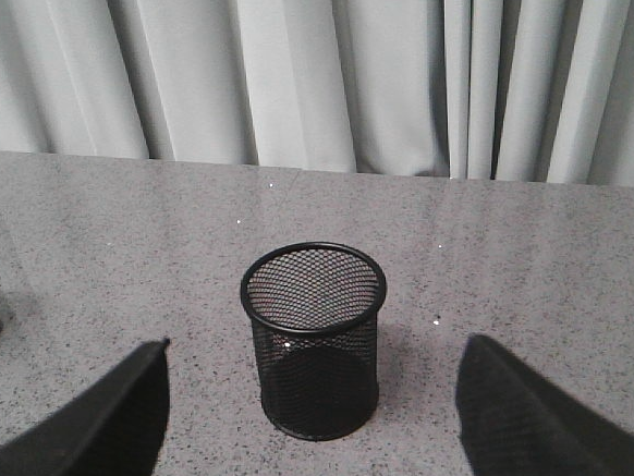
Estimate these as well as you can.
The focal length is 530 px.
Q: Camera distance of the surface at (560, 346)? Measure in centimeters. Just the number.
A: 40
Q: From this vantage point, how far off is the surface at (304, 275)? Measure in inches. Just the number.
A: 15
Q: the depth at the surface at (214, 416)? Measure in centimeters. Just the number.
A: 36
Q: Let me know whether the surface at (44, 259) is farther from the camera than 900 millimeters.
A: No
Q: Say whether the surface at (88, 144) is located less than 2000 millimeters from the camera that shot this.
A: Yes
